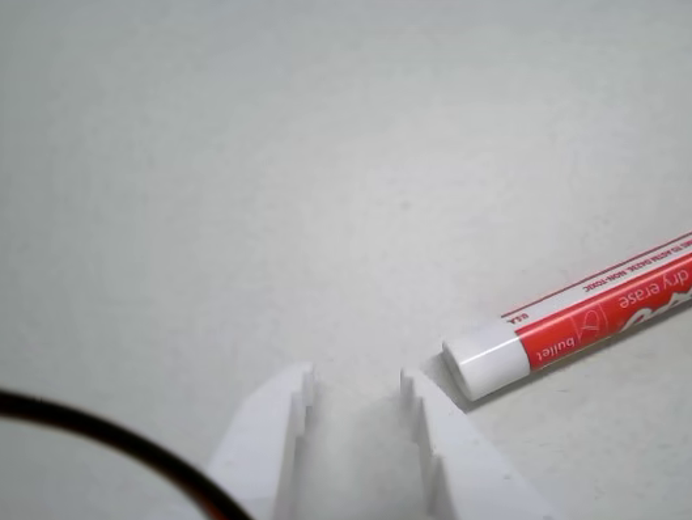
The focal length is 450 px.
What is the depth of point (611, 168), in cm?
14.0
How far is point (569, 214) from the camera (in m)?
0.139
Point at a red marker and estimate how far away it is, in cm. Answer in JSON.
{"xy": [619, 304], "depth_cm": 12.2}
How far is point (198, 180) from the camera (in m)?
0.145
